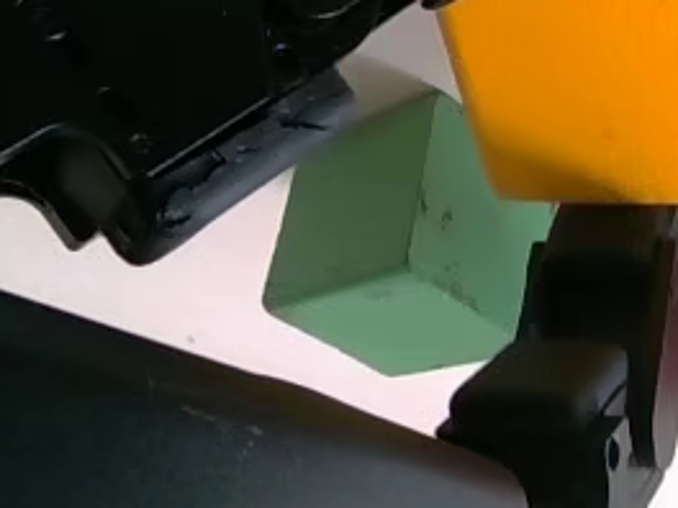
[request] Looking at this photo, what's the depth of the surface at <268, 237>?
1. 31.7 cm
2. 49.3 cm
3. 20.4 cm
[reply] 1
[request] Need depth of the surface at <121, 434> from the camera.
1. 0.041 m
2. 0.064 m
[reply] 2
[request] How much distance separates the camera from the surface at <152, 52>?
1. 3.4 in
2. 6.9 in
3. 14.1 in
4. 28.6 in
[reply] 1
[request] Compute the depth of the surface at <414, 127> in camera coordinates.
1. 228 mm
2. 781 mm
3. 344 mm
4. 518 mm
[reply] 1
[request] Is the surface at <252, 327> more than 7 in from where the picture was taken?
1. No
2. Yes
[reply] 2
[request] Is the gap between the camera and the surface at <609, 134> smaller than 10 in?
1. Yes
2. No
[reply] 1
